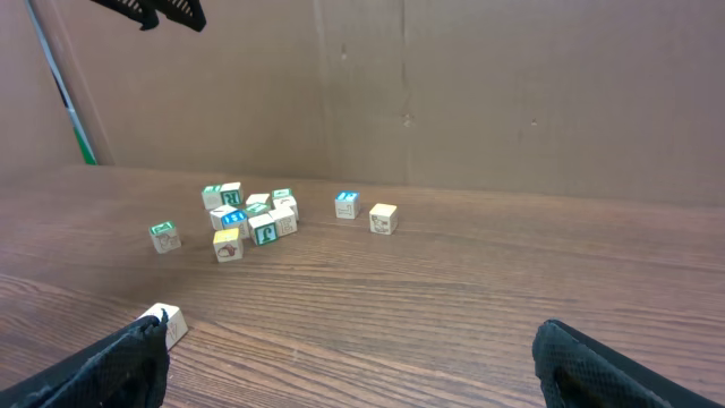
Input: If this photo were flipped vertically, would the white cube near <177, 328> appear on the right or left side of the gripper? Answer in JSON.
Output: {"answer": "left"}
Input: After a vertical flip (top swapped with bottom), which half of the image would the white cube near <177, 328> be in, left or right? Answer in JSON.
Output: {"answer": "left"}
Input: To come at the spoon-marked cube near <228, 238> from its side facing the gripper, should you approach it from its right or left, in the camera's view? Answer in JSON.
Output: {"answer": "right"}
